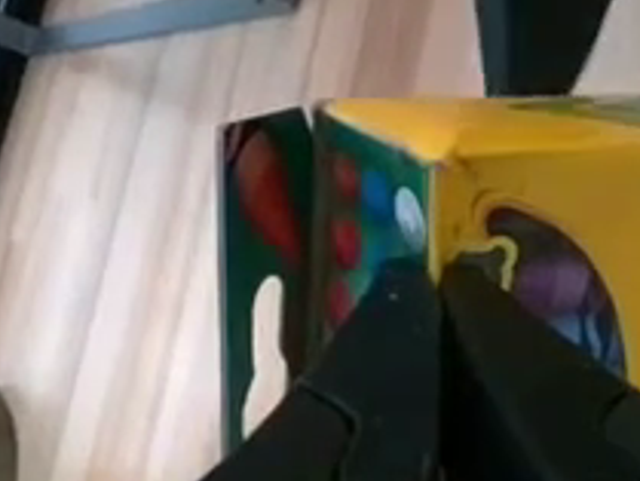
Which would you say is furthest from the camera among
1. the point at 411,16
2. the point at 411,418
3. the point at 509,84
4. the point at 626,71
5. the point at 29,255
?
the point at 29,255

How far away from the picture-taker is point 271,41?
33.8 cm

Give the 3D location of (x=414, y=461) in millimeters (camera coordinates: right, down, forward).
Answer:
(6, 14, 66)

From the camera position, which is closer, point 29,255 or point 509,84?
point 509,84

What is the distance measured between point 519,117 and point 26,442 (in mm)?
321

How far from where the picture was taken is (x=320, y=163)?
0.430 ft

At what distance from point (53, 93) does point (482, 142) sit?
0.385m

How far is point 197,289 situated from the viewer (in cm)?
33.3

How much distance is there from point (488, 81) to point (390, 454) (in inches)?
4.03

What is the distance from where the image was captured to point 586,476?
64 mm

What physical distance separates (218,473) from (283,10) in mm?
284

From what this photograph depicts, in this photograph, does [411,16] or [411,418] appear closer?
[411,418]

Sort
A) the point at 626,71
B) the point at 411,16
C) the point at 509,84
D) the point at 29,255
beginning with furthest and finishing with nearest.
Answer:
the point at 29,255
the point at 411,16
the point at 626,71
the point at 509,84

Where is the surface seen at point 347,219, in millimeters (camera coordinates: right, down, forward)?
(4, -3, 124)

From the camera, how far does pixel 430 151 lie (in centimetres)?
10.4

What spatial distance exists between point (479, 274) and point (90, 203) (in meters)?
0.322

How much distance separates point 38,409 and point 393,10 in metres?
0.213

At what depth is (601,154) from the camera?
10.8 cm

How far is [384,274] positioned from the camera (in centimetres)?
10.3

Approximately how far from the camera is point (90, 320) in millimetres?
382

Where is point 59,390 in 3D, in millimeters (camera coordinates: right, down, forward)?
(-99, 56, 387)

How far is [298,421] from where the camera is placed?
0.236ft
